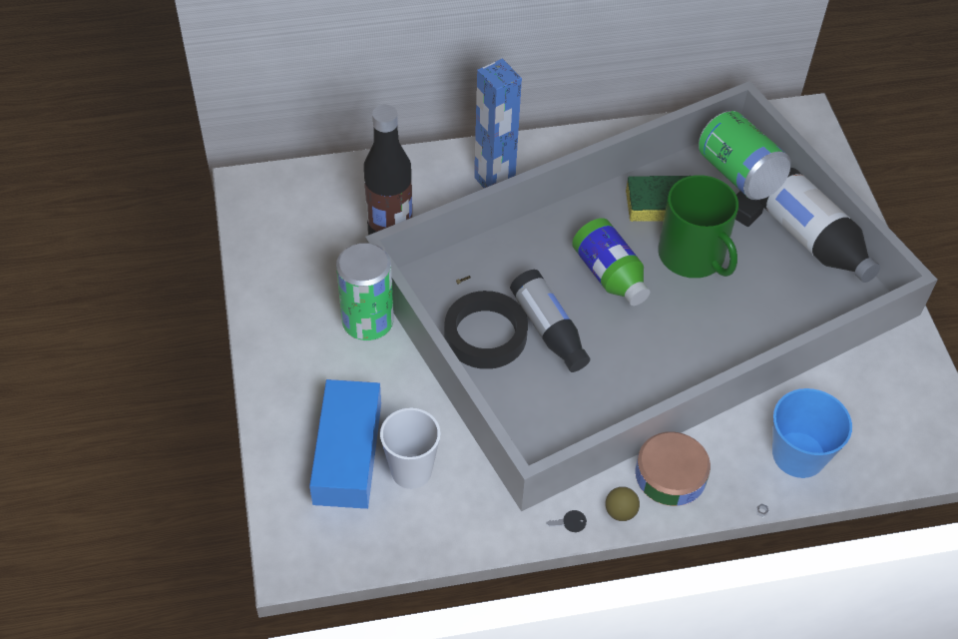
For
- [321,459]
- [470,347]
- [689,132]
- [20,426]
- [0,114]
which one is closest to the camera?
[321,459]

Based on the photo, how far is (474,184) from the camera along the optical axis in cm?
188.4

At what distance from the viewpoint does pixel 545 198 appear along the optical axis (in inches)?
72.57

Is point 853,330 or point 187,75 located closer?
point 853,330

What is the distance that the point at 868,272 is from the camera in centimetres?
171.7

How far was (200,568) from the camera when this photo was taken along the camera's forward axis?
2260mm

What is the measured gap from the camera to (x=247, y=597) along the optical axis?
7.322ft

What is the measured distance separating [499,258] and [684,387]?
0.997 feet

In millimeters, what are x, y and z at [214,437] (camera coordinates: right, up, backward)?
(-469, -209, -2410)

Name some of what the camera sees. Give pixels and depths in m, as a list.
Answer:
- can (673, 468): 1.583 m
- box (346, 444): 1.579 m

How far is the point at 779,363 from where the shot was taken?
5.413 feet

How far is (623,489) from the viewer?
156.2 centimetres

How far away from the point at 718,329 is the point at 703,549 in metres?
0.678

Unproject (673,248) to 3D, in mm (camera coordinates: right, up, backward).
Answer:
(251, 92, -1764)

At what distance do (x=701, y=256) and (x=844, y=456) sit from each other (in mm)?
313

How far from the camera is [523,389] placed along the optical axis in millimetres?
1681

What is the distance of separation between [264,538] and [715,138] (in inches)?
30.50

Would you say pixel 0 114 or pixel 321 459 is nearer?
pixel 321 459
